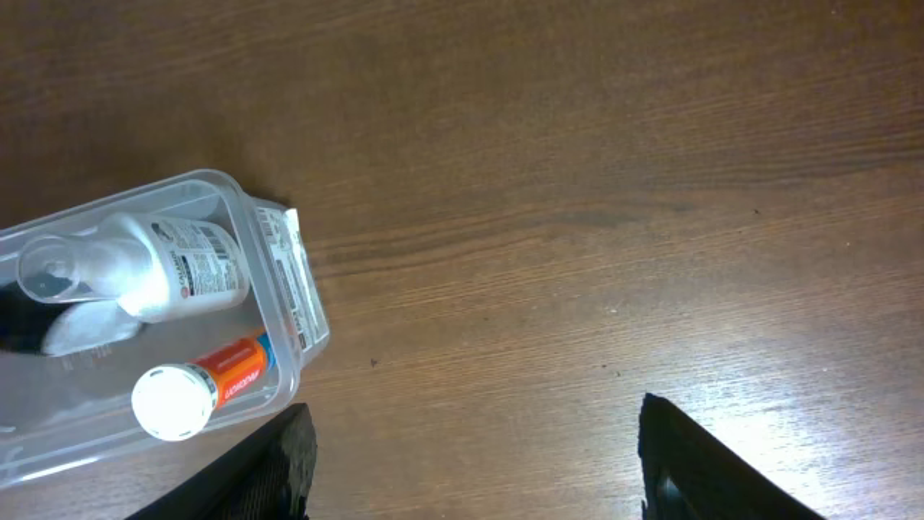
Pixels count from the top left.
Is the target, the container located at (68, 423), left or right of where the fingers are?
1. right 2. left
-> 2. left
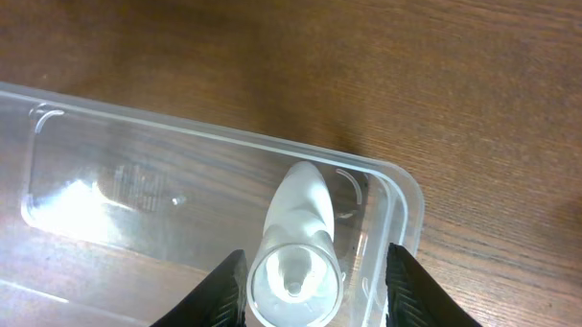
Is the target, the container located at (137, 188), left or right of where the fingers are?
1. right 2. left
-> 2. left
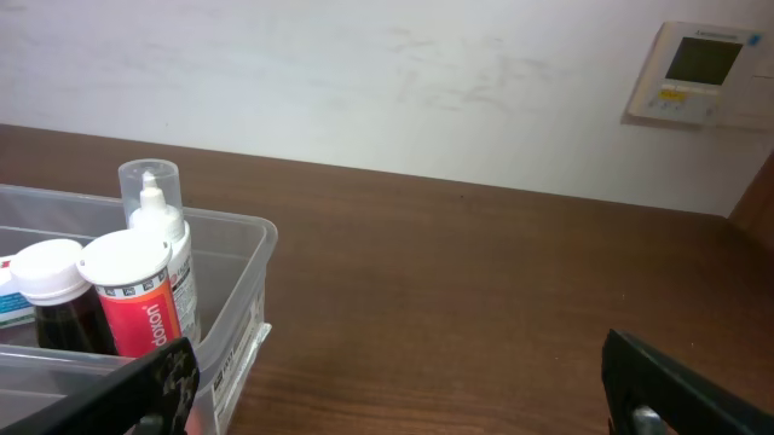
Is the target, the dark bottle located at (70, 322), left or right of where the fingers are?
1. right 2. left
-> 2. left
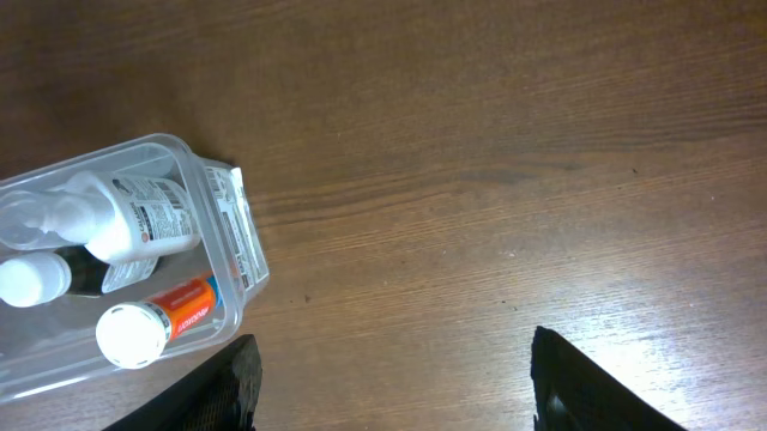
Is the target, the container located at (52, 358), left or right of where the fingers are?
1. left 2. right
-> 1. left
